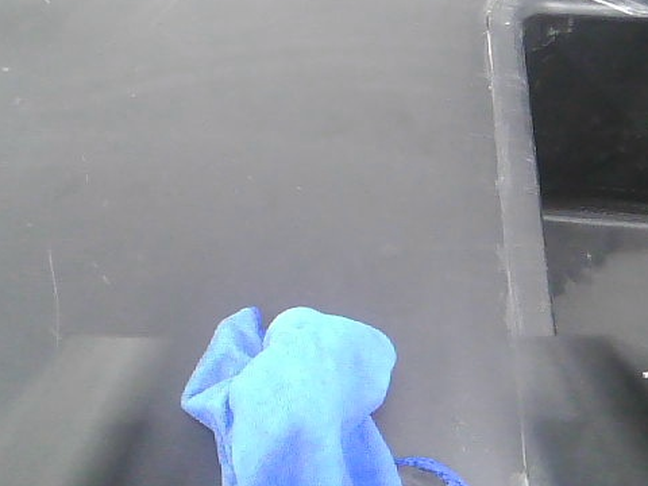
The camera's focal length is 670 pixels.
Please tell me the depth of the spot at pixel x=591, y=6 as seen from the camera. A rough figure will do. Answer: ~53 cm
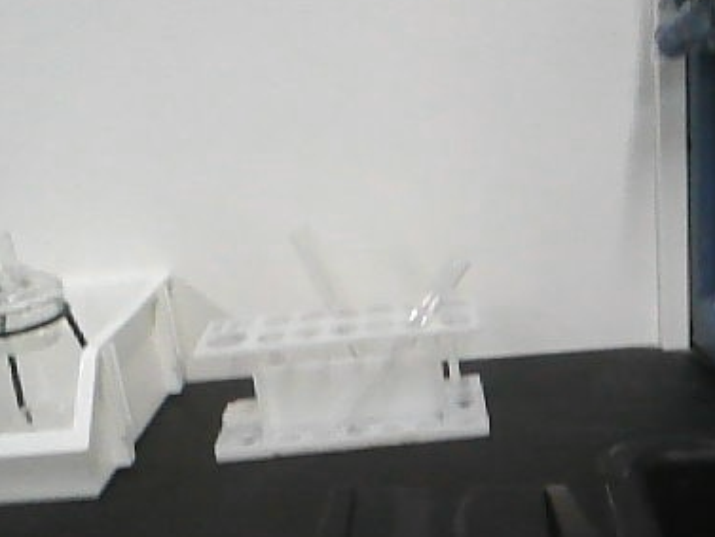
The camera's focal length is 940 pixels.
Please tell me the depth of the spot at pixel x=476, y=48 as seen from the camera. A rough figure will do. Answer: ~79 cm
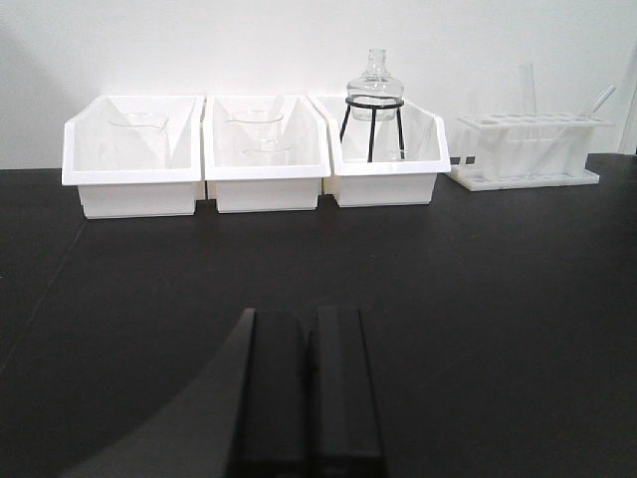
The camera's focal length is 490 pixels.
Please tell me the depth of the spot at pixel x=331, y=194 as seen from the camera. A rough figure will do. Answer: ~69 cm
